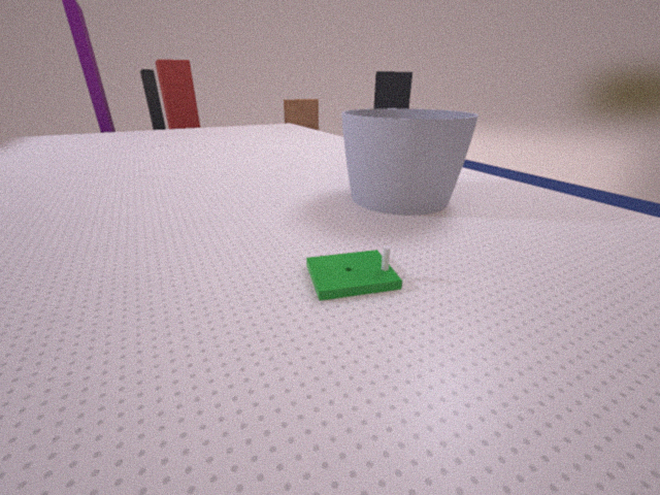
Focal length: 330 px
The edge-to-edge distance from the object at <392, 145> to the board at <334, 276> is 0.152 m.
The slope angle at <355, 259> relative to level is 0°.
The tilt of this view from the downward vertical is 63°.
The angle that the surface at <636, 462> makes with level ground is 0°.
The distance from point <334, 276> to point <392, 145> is 0.239 m.
